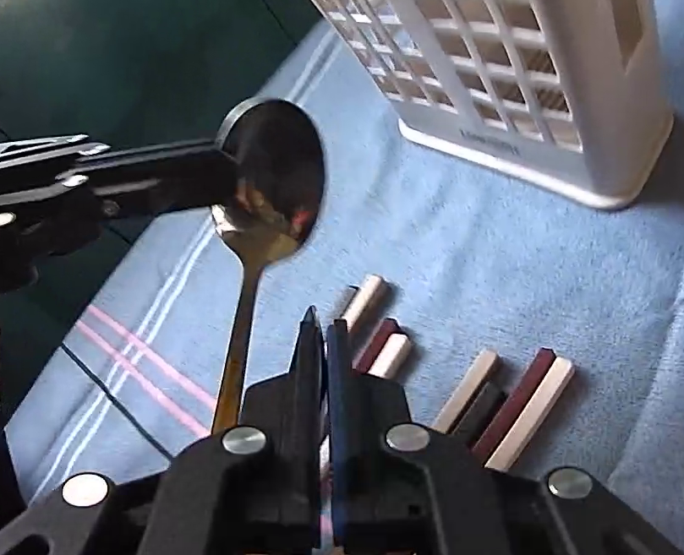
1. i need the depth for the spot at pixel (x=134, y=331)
I'd estimate 31.2 centimetres.
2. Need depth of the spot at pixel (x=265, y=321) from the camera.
The spot at pixel (x=265, y=321) sits about 26.0 centimetres away.
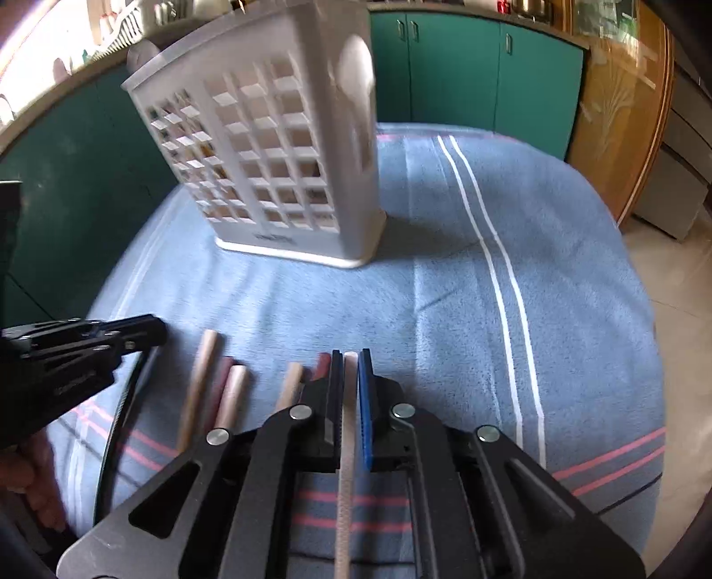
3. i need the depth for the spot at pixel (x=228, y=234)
I'd estimate 18.9 centimetres.
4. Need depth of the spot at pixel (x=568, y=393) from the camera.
The spot at pixel (x=568, y=393) sits about 11.2 centimetres away.
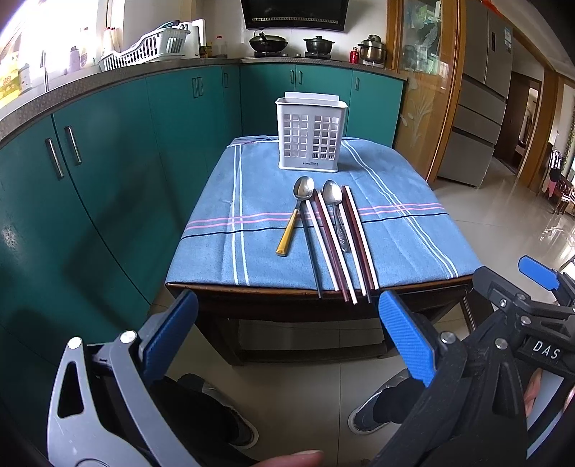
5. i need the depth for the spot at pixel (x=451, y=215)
I'd estimate 122.9 centimetres.
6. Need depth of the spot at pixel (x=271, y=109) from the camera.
The spot at pixel (x=271, y=109) sits about 154.7 centimetres away.
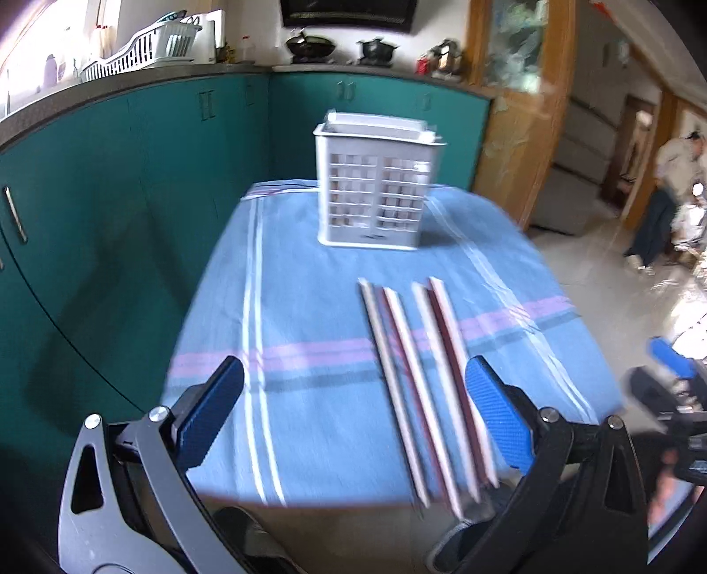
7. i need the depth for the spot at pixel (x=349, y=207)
I'd estimate 33.3 centimetres.
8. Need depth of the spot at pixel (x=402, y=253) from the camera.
The spot at pixel (x=402, y=253) sits about 37.2 centimetres away.
